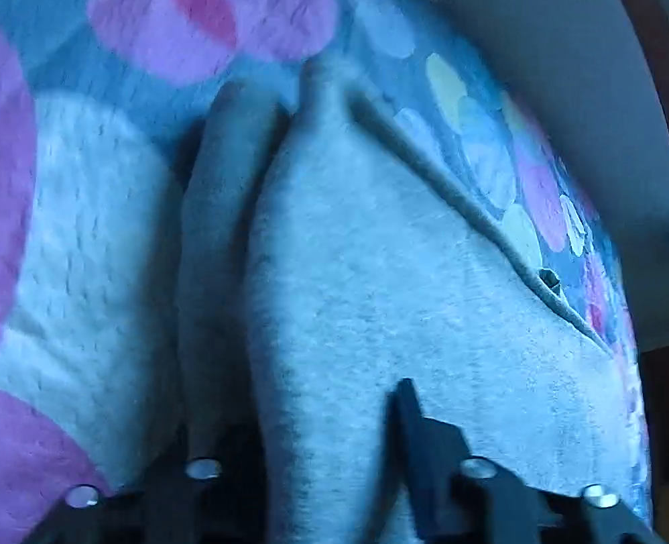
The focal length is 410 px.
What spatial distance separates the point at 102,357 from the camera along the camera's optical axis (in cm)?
10.3

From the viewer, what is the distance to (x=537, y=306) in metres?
0.258

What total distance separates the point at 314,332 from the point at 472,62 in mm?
429

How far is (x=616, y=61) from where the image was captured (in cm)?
47.1

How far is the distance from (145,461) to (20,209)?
83 mm

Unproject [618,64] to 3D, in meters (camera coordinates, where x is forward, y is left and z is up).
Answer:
(0.475, -0.444, 0.334)

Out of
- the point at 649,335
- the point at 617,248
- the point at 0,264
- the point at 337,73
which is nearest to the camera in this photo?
the point at 0,264

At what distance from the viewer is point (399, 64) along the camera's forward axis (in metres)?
0.273

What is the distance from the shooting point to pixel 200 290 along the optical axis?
101 millimetres

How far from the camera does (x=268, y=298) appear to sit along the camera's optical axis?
9.0 centimetres

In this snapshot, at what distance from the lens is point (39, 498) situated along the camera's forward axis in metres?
0.077

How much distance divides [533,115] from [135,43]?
1.908 ft

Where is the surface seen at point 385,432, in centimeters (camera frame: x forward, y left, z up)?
(10.0, -1.3, -4.1)

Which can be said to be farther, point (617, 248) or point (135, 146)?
point (617, 248)

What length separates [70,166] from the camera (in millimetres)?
109

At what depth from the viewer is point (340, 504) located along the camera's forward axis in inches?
3.09

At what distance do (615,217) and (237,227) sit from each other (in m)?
1.011

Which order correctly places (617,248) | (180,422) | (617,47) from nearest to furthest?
(180,422) → (617,47) → (617,248)

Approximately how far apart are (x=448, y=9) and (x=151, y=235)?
47.2 cm

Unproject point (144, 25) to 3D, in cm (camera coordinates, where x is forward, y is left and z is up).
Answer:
(13.8, 8.0, 10.4)

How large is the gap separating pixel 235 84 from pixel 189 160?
0.033 m

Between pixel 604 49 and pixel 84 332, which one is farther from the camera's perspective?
pixel 604 49

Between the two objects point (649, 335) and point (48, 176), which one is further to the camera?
point (649, 335)
